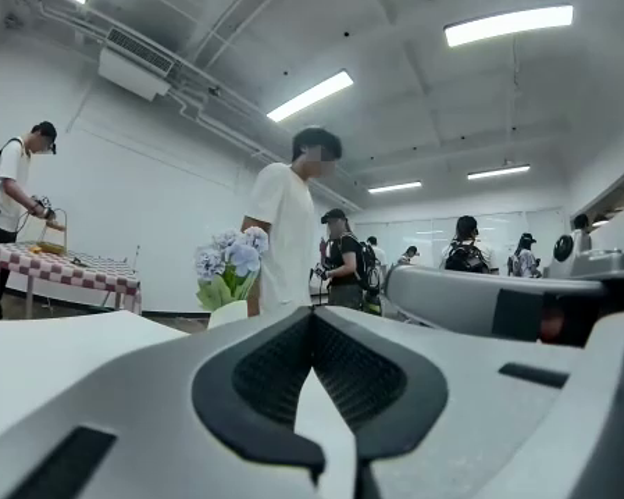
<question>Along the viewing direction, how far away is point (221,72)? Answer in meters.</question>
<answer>2.23 m.</answer>
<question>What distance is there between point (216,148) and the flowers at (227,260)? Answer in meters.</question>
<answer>3.38 m.</answer>
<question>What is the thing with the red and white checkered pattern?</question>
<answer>A tablecloth</answer>
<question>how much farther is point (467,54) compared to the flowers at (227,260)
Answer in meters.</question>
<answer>1.22 m.</answer>
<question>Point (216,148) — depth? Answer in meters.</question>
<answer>2.91 m.</answer>
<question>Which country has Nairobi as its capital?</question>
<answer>Kenya</answer>
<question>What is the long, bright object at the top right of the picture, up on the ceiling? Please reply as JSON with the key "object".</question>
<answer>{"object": "ceiling light"}</answer>
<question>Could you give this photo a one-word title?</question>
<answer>Workshop</answer>
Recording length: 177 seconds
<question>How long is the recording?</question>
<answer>177 seconds</answer>
